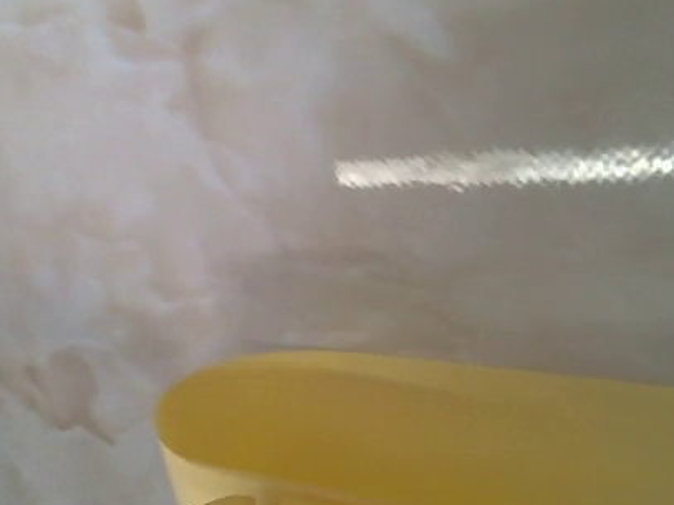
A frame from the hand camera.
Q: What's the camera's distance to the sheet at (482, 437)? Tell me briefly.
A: The sheet at (482, 437) appears at a camera distance of 9.6 centimeters.
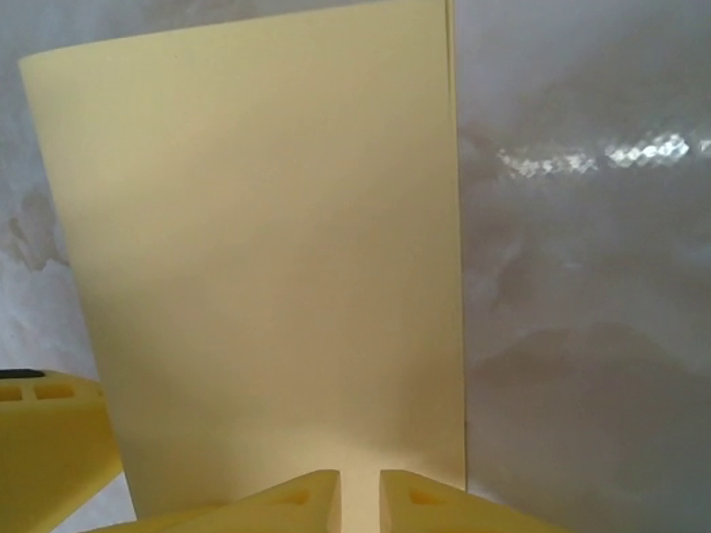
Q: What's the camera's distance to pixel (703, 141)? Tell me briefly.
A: Pixel (703, 141) appears at a camera distance of 6.3 centimeters.
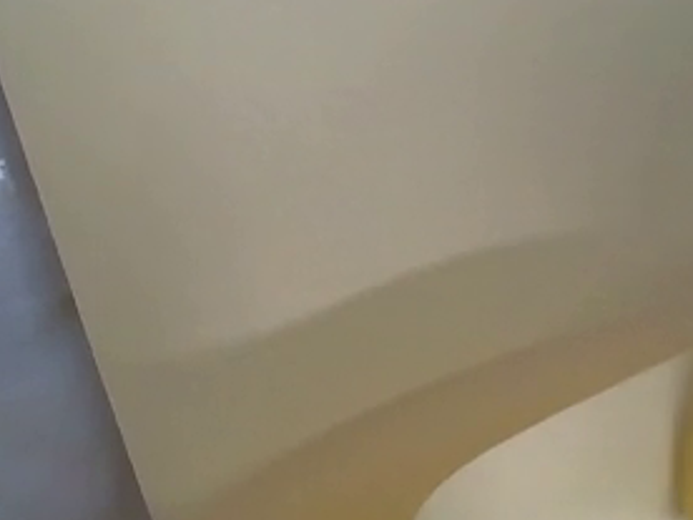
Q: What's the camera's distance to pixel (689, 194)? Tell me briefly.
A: Pixel (689, 194) appears at a camera distance of 15.9 centimeters.
